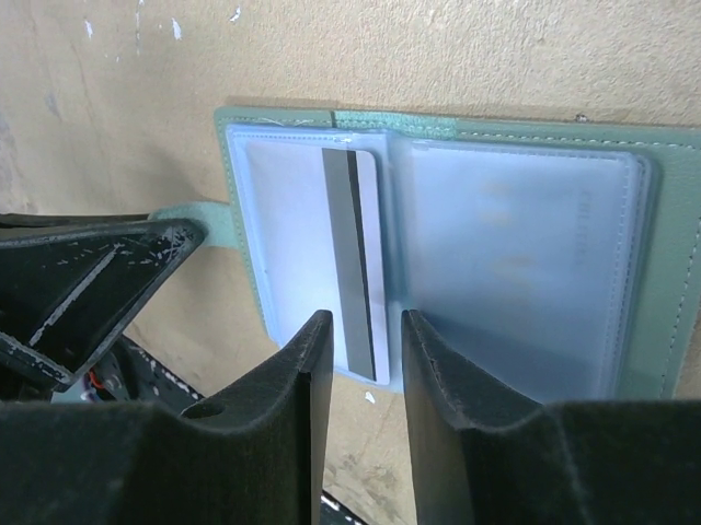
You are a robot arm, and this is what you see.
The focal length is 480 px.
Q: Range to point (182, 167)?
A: It's about 222 millimeters away.
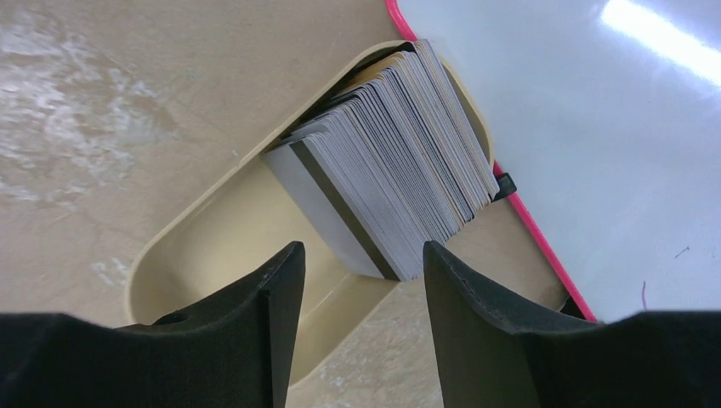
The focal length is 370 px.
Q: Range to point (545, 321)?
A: It's about 68 millimeters away.
